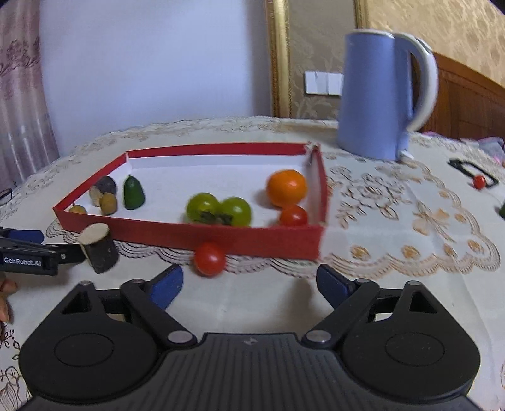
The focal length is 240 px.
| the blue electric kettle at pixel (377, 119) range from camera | 32 cm |
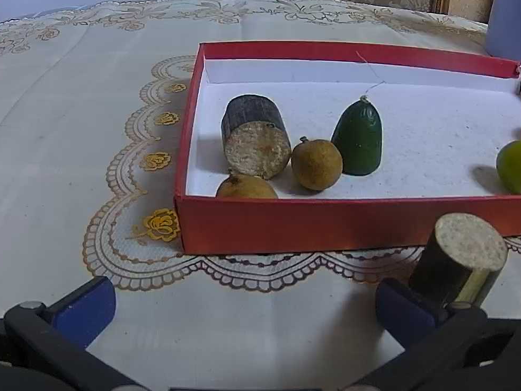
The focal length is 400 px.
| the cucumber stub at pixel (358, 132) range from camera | 20 cm |
